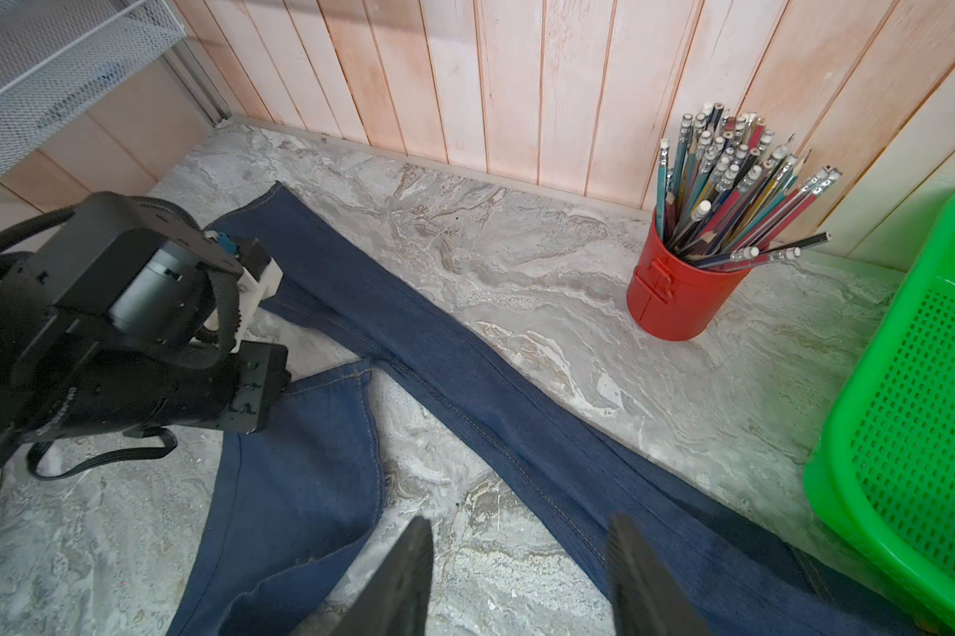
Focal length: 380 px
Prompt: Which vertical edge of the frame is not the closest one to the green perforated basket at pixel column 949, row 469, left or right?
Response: Left.

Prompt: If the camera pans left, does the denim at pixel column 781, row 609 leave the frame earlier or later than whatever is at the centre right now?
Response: Earlier.

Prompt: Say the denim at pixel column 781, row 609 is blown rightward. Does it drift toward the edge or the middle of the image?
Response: The edge.

